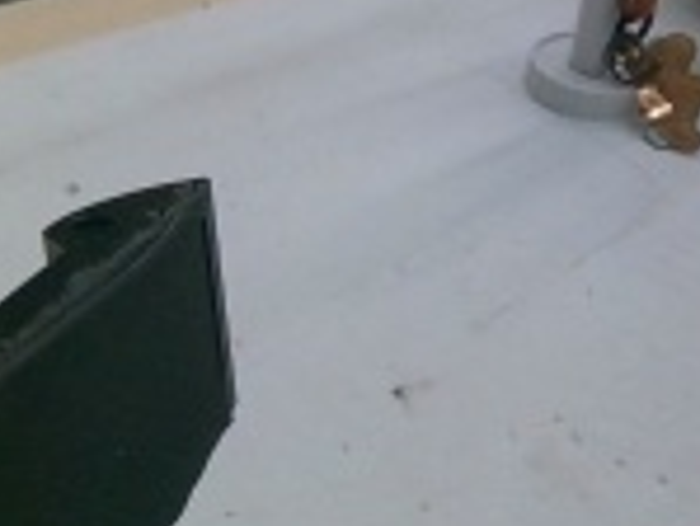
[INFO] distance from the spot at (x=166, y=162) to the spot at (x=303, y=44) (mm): 108
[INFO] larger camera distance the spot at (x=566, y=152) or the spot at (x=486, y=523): spot at (x=566, y=152)
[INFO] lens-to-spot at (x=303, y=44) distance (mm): 501
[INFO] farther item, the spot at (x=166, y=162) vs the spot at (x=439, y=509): spot at (x=166, y=162)
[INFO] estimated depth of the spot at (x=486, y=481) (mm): 316
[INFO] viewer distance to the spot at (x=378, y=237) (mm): 399
